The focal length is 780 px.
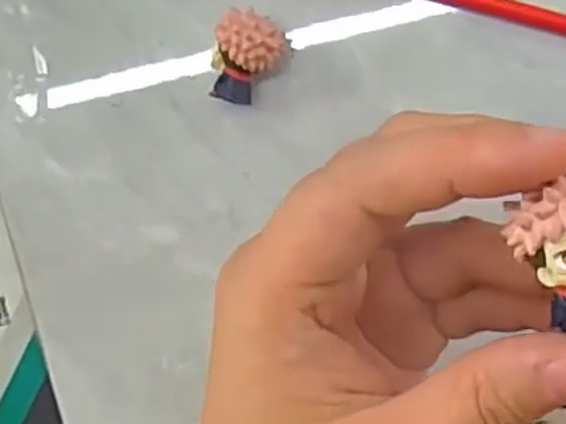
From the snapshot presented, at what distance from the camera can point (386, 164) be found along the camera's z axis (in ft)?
0.436

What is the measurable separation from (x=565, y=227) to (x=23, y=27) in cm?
21.3

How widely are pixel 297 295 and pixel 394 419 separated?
0.097ft

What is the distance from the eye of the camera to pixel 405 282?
0.169m

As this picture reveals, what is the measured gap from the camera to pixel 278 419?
5.90 inches

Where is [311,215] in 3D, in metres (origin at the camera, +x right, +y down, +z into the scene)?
(0.006, 0.001, 0.140)

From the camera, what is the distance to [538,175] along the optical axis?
0.408ft

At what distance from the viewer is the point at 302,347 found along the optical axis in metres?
0.149

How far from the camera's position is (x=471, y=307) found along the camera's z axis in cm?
17.2

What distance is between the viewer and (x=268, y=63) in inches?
10.03

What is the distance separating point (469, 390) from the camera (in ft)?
0.453

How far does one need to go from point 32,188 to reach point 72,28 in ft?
0.185

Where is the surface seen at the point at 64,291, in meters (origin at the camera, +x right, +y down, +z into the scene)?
(-0.073, 0.028, 0.290)

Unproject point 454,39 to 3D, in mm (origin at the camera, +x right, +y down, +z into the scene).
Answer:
(56, -56, 248)

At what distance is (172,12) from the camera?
0.273 metres
